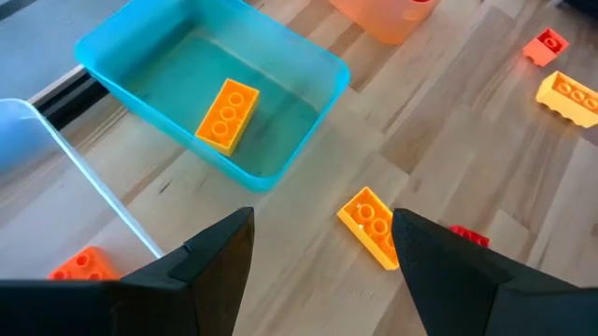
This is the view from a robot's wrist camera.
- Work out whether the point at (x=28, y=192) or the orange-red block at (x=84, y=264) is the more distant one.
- The point at (x=28, y=192).
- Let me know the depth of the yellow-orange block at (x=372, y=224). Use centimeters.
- Approximately 25.2 centimeters.
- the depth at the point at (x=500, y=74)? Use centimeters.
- Approximately 35.7 centimeters.
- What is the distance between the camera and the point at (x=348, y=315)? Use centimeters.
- Approximately 24.4 centimeters.
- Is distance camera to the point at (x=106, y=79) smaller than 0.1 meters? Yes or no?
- No.
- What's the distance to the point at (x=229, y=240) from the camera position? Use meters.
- Approximately 0.078 meters.
